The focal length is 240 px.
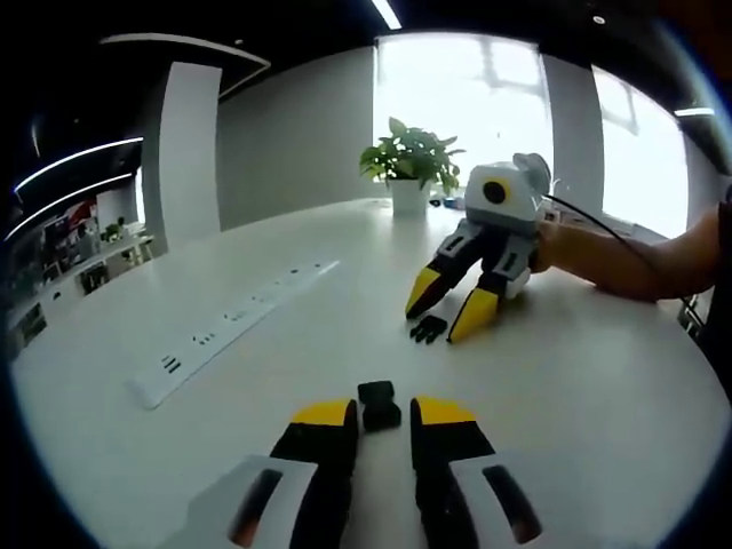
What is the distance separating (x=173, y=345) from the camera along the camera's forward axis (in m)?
0.154

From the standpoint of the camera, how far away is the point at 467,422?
0.082 metres

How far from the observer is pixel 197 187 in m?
1.639

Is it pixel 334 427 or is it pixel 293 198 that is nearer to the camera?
pixel 334 427

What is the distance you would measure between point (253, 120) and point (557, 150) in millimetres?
3321

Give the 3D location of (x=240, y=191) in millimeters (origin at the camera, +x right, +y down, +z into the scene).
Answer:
(-1739, -1235, 2562)

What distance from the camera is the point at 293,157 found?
2240 mm

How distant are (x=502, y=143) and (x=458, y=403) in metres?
2.376

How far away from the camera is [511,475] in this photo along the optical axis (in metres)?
0.045

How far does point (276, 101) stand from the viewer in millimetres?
1996

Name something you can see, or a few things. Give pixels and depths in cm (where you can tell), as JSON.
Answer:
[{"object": "potted plant", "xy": [411, 166], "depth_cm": 67.8}, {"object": "power strip", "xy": [229, 328], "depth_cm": 18.6}, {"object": "white table", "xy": [595, 378]}]

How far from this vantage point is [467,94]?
63.28 inches

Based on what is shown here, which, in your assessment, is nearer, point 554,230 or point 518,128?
point 554,230

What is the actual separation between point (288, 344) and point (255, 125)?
316.3 centimetres

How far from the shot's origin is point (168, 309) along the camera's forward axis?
0.697 feet

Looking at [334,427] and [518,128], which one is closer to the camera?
[334,427]

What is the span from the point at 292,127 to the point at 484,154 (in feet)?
6.555

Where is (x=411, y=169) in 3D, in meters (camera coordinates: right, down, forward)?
(0.104, -0.363, 0.676)
